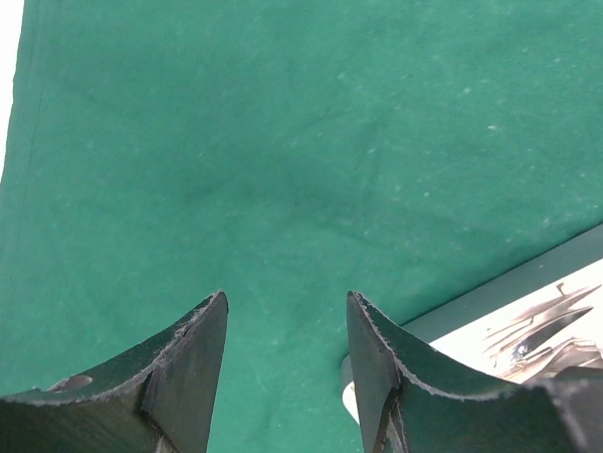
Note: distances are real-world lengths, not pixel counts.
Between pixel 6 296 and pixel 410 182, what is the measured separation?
0.258m

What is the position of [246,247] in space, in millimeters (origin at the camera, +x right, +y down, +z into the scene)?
(-32, 12, 231)

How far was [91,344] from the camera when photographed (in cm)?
25.5

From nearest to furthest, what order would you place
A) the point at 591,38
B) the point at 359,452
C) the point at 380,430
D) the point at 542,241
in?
the point at 380,430 < the point at 591,38 < the point at 542,241 < the point at 359,452

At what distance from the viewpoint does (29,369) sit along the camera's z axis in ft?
0.864

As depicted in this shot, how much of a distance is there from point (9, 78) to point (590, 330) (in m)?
0.360

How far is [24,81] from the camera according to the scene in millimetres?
208

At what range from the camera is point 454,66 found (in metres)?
0.198

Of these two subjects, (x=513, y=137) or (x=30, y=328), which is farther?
(x=30, y=328)

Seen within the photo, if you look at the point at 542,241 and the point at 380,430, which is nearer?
the point at 380,430

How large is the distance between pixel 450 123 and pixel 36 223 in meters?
0.242

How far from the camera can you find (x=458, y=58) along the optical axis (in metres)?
0.197

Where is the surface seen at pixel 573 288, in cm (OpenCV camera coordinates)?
(15.6, 3.5, 21.9)

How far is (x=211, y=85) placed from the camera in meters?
0.205

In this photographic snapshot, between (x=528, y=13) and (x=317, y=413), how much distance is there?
0.263 m

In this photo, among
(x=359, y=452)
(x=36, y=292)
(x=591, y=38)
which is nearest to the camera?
(x=591, y=38)

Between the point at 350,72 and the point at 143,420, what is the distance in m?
0.182

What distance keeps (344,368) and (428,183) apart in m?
0.128

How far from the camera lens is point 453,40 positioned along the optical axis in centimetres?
19.5

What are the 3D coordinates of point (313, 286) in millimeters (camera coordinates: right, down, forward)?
(7, 36, 236)

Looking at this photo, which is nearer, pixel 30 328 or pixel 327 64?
pixel 327 64

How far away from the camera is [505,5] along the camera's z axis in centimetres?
18.9

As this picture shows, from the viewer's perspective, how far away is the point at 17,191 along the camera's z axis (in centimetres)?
22.6
